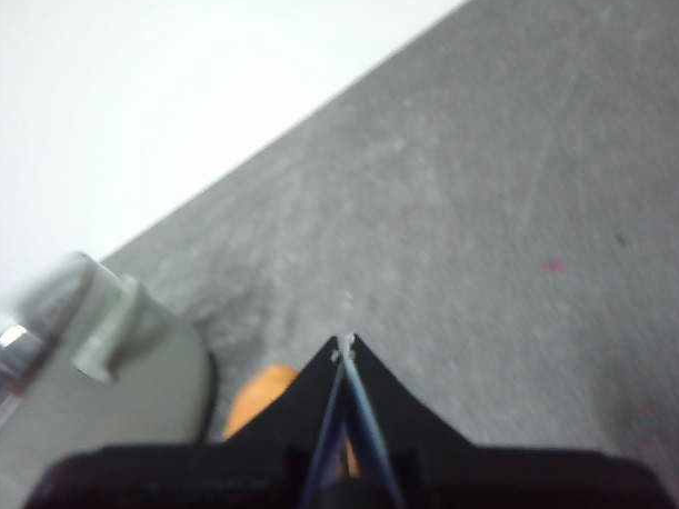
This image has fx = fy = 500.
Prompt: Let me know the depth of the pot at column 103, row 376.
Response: 318 mm from the camera.

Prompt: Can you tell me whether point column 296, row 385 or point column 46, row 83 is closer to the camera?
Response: Point column 296, row 385, it seems.

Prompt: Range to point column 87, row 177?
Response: 899 mm or so.

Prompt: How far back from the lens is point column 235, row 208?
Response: 711 mm, roughly.

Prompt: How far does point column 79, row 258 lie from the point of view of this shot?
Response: I'd say 410 mm.

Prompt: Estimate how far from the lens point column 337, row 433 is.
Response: It's 108 mm away.

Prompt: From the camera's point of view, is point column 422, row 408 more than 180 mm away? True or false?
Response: False.

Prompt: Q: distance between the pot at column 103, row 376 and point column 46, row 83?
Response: Roughly 660 mm in a straight line.

